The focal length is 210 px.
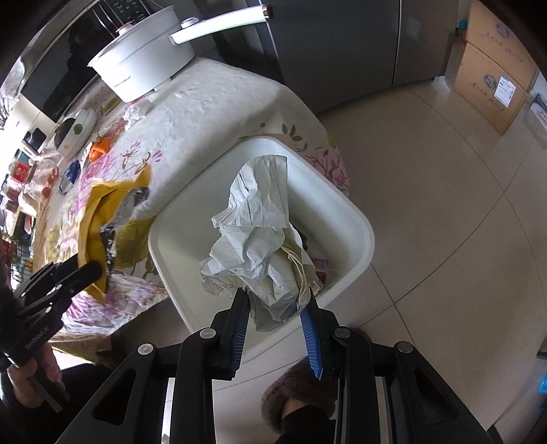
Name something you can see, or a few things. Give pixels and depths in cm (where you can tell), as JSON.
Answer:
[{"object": "blue wrapper", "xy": [71, 174]}, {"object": "open bin", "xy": [352, 218], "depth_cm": 20.9}]

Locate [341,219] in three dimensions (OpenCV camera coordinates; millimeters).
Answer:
(78, -24, 236)

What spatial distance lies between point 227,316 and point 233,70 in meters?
0.368

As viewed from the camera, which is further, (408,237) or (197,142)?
(408,237)

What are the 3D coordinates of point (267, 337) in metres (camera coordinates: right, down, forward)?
(-0.007, 0.096, 0.194)

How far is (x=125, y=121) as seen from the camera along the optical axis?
315 mm

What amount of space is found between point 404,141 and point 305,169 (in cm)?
47.9

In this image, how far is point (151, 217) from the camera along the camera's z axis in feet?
0.794

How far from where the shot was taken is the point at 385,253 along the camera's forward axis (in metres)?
0.431

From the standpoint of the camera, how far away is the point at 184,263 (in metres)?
0.294

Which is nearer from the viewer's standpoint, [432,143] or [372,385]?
[372,385]

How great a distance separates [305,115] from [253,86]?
0.084 meters

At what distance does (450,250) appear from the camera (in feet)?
1.286

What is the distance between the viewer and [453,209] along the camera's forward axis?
410mm

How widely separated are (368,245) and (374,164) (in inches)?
15.67

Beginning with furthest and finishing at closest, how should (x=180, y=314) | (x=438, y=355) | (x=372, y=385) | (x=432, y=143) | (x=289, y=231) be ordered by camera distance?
(x=432, y=143), (x=438, y=355), (x=180, y=314), (x=289, y=231), (x=372, y=385)

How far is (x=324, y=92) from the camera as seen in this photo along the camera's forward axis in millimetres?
453

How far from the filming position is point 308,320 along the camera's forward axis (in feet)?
0.302
